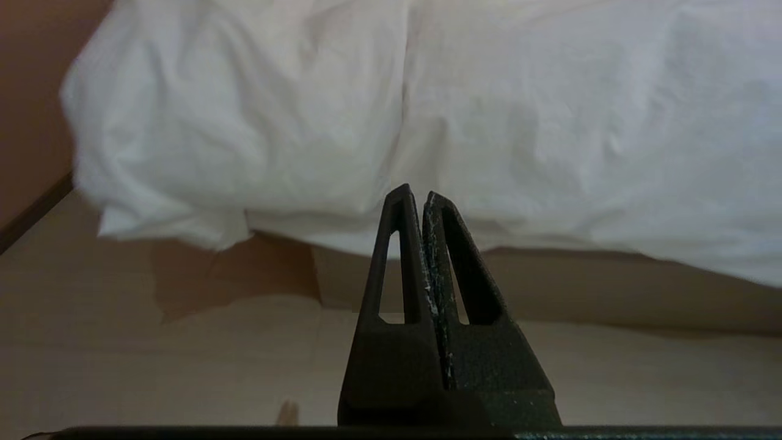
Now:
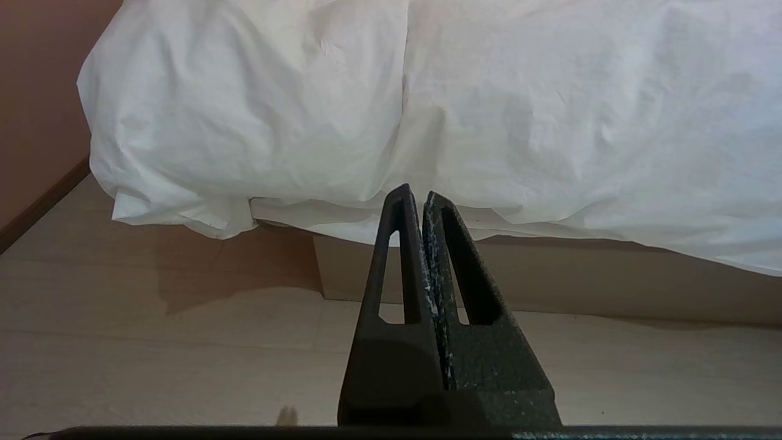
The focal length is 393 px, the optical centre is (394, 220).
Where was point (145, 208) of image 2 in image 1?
[134, 221]
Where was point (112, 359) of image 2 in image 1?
[105, 371]
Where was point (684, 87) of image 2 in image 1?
[696, 96]
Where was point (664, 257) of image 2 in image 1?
[670, 267]
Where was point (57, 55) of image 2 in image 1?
[50, 58]
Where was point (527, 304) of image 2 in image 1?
[530, 313]
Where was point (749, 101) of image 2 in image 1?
[765, 111]
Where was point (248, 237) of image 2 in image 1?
[243, 248]
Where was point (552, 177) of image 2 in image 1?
[558, 189]
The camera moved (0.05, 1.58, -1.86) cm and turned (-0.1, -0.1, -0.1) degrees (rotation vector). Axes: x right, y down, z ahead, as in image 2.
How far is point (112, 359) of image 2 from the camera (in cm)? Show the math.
Same point in image 1: (105, 371)
Lens distortion: small
Corrected for the turn = (105, 371) rotated by (0.1, 0.1, 0.1) degrees = (106, 370)
Disparity in y = 370 - 359 = 11 px
Pixels from centre = 370 - 220 = 150 px
Depth = (focal length * move down - pixels from centre * move ahead) / disparity = (393 * 1.58 - 150 * (-1.86)) / 11 = (620.94 - (-279)) / 11 = 899.94 / 11 = 81.8 cm
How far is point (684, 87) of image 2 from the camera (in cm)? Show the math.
Same point in image 1: (696, 96)
Lens distortion: small
Corrected for the turn = (696, 96) rotated by (0.1, 0.1, 0.1) degrees = (697, 96)
Disparity in x = 697 - 684 = 13 px
Pixels from centre = 697 - 394 = 303 px
Depth = (focal length * move right - pixels from centre * move ahead) / disparity = (393 * 0.05 - 303 * (-1.86)) / 13 = (19.65 - (-563.58)) / 13 = 583.23 / 13 = 44.9 cm
